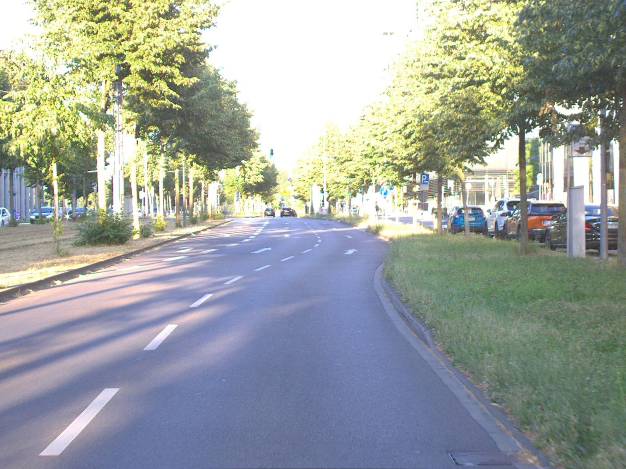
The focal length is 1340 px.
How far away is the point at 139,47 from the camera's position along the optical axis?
137ft

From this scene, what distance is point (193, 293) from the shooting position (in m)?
23.3

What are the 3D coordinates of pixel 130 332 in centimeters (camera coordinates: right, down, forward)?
(-221, 117, 1623)

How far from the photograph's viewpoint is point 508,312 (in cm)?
1653

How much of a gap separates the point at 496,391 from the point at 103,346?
507cm

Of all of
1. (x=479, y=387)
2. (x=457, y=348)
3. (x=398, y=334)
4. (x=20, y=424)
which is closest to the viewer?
(x=20, y=424)

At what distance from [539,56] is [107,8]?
1930 cm

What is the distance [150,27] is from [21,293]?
20.2 metres

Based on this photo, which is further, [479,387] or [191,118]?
[191,118]

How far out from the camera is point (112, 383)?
11.6 metres

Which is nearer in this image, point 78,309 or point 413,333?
point 413,333

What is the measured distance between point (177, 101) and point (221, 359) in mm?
30375

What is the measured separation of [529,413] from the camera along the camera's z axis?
376 inches

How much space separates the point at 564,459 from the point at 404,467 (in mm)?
998

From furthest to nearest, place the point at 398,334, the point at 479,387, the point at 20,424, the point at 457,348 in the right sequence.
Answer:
1. the point at 398,334
2. the point at 457,348
3. the point at 479,387
4. the point at 20,424

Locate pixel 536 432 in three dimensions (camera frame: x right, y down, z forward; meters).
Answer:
(1.52, 1.34, 9.10)

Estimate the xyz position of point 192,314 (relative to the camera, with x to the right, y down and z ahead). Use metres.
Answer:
(-1.70, 1.12, 18.95)

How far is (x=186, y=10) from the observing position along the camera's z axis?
139 feet

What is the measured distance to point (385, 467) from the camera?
809cm

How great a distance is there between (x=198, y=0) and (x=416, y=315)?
26105 mm

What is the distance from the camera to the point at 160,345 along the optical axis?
48.4ft

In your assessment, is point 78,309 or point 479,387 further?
point 78,309

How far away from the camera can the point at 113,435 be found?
9.12 metres
